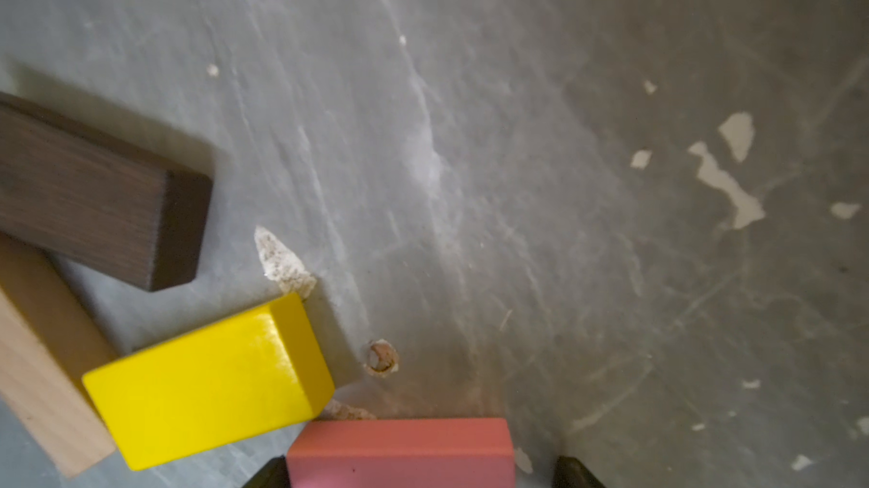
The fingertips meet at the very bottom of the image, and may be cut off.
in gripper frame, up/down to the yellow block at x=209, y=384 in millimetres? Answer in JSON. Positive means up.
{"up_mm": 30}

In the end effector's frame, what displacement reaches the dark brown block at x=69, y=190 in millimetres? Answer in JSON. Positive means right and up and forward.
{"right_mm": -83, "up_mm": 73, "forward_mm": 15}

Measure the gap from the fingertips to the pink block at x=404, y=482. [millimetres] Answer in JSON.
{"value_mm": 10}

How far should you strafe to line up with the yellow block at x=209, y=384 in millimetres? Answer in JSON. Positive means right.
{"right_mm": -54}

